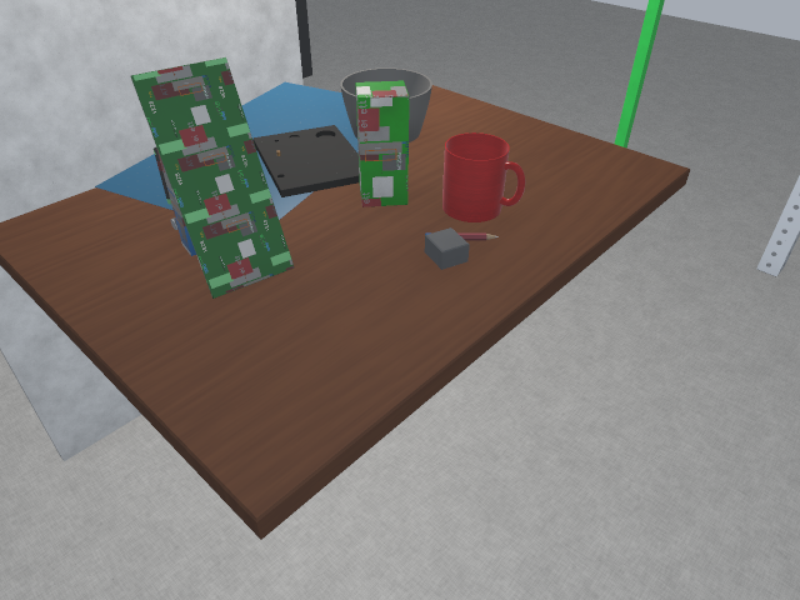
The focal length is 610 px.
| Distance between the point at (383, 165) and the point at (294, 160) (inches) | 7 inches |
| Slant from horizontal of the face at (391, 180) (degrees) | 90° |
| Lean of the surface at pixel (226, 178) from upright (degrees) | 27° |
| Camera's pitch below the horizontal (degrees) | 39° |
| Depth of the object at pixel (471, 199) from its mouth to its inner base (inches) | 3 inches |
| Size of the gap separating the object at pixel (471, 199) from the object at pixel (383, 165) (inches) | 2 inches |
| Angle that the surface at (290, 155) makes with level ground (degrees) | 0° |
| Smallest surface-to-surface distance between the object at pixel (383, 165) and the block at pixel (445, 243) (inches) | 4 inches |
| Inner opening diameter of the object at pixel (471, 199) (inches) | 3 inches |
